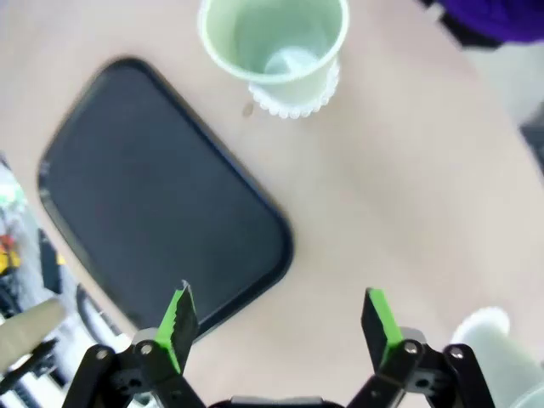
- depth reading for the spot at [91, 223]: 0.37m
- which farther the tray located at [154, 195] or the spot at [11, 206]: the spot at [11, 206]
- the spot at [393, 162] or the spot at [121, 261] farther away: the spot at [121, 261]
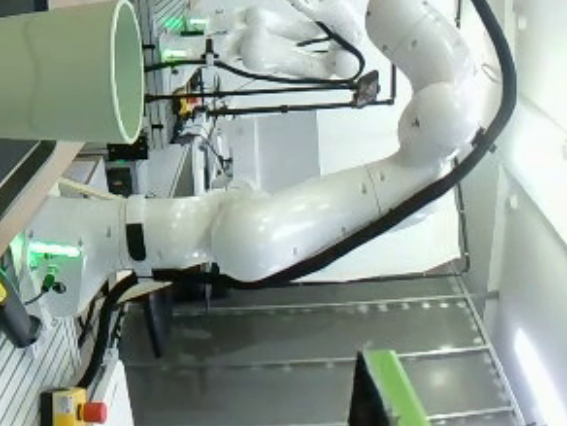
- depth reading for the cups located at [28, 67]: 0.36m
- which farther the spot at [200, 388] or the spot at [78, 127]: the spot at [200, 388]
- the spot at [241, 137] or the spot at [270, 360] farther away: the spot at [270, 360]
